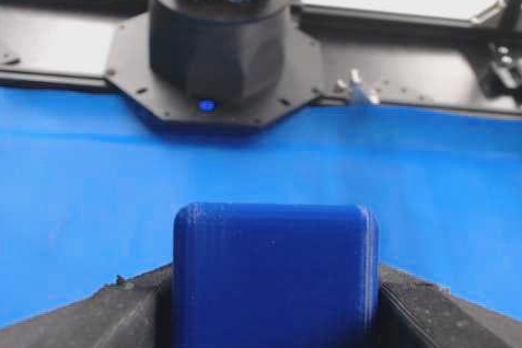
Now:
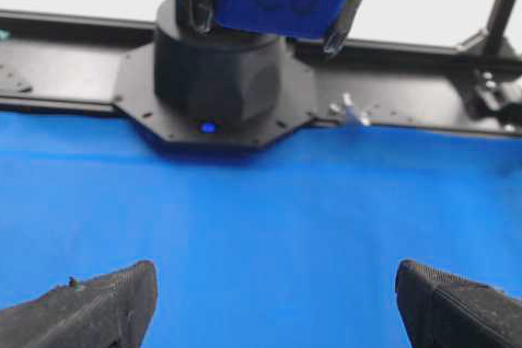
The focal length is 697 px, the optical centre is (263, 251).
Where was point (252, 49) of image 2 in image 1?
[254, 21]
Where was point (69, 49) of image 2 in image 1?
[60, 18]
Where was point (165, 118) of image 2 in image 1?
[161, 95]
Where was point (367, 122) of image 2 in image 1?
[375, 99]
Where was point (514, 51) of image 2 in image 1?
out of view
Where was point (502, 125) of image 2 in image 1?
[519, 104]
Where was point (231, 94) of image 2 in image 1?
[231, 69]
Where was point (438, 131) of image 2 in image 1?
[450, 111]
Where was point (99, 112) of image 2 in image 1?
[90, 87]
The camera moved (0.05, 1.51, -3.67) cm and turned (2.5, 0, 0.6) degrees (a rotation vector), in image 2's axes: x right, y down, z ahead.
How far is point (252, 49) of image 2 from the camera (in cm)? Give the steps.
In image 1: (254, 21)
Lens distortion: small
Corrected for the turn = (254, 21) rotated by (-2.5, 0, -0.6) degrees = (252, 54)
Disparity in y = 54 - 49 = 5 px, too small to triangulate
Estimated depth ≈ 62.1 cm
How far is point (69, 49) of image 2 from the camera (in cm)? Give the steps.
In image 1: (60, 18)
Lens distortion: small
Corrected for the turn = (60, 18) rotated by (-2.5, 0, -0.6) degrees = (60, 53)
Disparity in x = 60 - 69 = -9 px, too small to triangulate
Estimated depth ≈ 77.0 cm
